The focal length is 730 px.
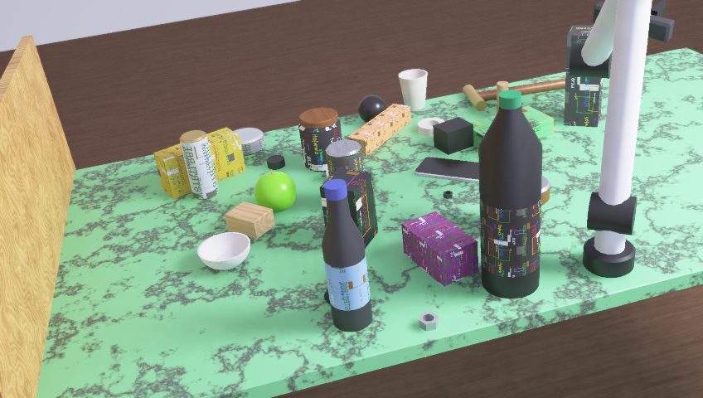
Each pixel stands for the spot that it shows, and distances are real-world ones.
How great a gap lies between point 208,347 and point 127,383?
123mm

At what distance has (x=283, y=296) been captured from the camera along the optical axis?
1.171 meters

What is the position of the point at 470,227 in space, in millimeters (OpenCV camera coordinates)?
(209, 50, 1289)

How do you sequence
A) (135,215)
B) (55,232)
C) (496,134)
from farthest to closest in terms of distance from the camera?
1. (135,215)
2. (55,232)
3. (496,134)

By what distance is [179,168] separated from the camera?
1482 millimetres

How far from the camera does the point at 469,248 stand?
1141mm

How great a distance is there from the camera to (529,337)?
210.5 cm

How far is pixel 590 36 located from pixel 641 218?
1.072ft

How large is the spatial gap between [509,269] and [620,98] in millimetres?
291

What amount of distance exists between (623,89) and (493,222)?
261 mm

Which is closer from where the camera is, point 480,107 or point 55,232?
point 55,232

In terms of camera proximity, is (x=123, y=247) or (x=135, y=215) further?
(x=135, y=215)

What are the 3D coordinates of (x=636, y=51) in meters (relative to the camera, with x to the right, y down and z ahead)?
(0.394, -0.204, 1.018)

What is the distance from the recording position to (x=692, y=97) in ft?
5.457

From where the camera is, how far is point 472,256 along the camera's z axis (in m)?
1.151

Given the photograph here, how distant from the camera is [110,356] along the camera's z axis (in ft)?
3.562

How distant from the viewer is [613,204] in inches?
42.53
